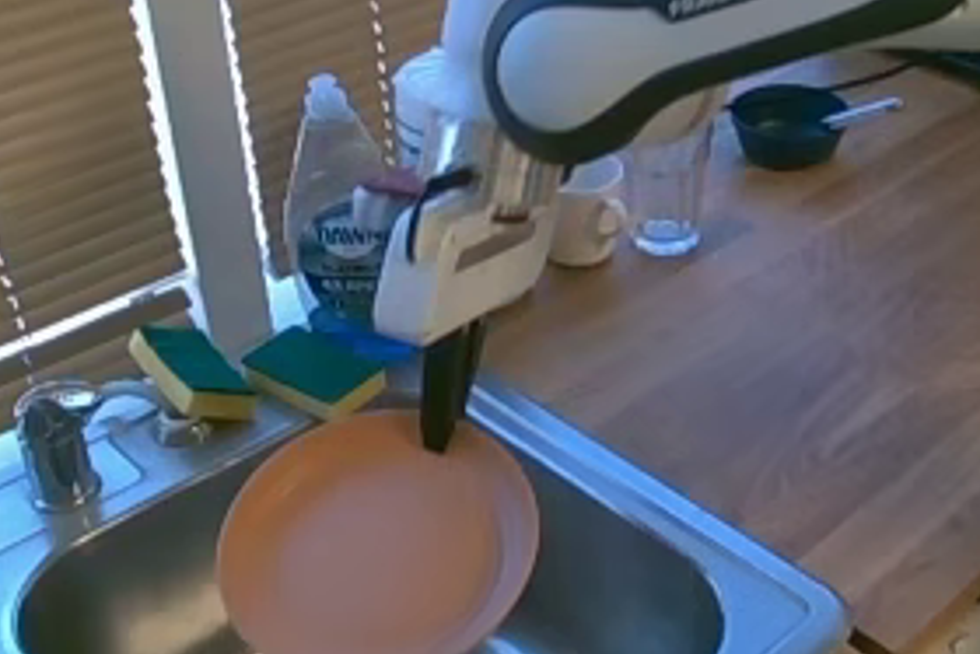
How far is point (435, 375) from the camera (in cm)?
91.2
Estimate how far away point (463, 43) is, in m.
0.84
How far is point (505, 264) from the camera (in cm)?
91.8
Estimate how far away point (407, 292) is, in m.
0.81
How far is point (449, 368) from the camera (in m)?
0.91
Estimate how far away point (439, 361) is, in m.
0.91
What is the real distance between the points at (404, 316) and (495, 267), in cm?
10.1
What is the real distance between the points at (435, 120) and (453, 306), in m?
0.12
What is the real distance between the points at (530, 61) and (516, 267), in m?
0.24
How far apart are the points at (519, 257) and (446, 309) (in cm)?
11.4
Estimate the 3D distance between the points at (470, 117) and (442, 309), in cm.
11.7
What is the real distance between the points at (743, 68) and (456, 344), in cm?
29.3
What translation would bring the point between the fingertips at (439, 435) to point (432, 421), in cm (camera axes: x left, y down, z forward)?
0.4, -1.1, -1.0
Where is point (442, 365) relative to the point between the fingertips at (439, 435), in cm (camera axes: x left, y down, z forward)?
-0.5, -5.0, -2.8
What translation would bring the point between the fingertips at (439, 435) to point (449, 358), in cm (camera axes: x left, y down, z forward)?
-1.0, -5.4, -3.2
